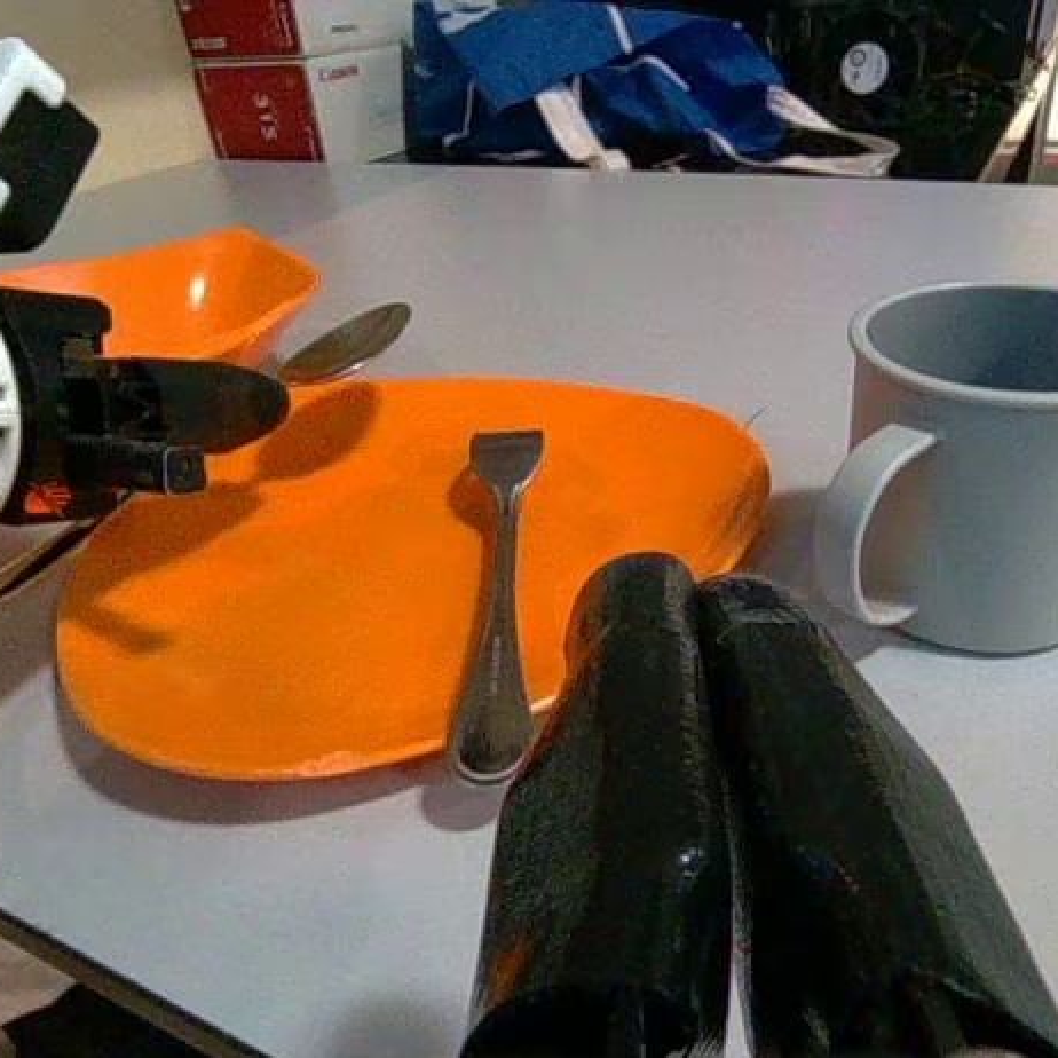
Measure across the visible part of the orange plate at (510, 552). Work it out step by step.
Actual size ≈ 21.3 cm
Edge pixels: (60, 620), (762, 515)
Size in pixels = √((762 - 60)² + (620 - 515)²) = 710 px
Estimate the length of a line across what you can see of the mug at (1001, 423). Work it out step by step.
Actual size ≈ 10.9 cm
Edge pixels: (961, 649), (1026, 286)
Size in pixels = √((1026 - 961)² + (649 - 286)²) = 369 px
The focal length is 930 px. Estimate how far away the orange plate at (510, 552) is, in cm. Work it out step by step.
Depth = focal length × actual size / size in pixels = 930 × 21.3 / 710 = 27.9 cm
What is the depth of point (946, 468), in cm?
22.4
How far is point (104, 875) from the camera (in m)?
0.211
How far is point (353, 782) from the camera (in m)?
0.229
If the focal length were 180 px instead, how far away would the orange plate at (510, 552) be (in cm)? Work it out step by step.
Depth = focal length × actual size / size in pixels = 180 × 21.3 / 710 = 5.4 cm
